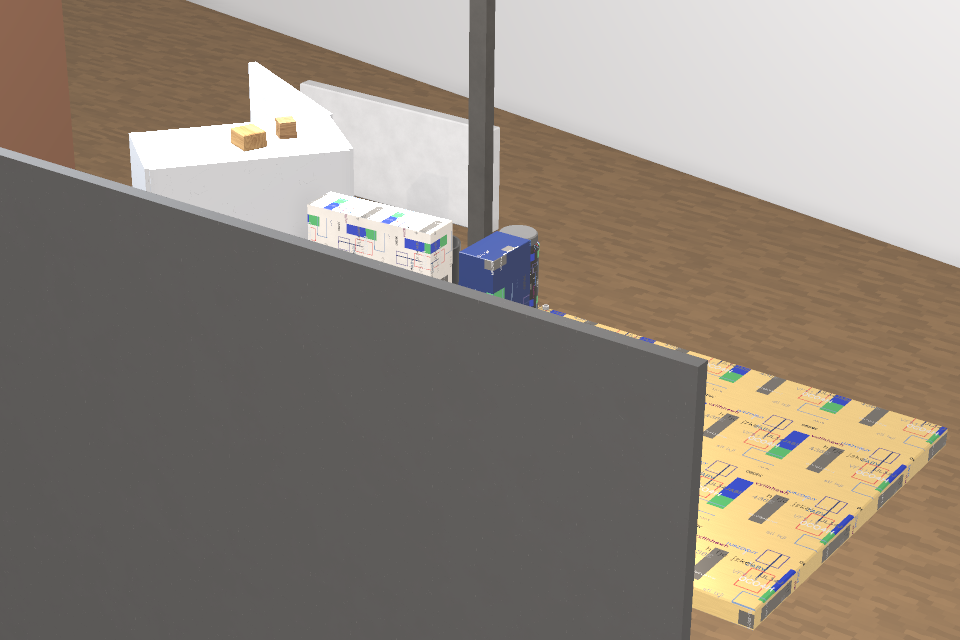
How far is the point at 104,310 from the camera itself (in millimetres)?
2554

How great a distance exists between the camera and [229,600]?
2.610 metres

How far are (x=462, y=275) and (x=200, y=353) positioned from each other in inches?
22.06

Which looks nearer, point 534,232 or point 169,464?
point 169,464

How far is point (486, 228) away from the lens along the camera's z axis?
4754 millimetres

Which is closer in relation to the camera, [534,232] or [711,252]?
[534,232]

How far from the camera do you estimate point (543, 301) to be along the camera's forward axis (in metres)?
5.354

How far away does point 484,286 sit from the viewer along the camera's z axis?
114.48 inches

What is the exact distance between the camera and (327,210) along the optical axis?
274.5cm

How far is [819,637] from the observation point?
3943 millimetres

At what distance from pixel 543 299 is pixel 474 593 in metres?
3.051

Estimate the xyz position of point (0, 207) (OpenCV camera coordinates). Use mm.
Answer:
(-619, -145, 2604)

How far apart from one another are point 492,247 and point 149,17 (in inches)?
196.97

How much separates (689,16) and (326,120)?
10.492 feet

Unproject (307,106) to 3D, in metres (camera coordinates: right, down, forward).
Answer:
(-0.263, -0.326, 3.074)

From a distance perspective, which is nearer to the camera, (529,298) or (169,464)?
(169,464)

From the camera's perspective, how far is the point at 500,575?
7.568ft
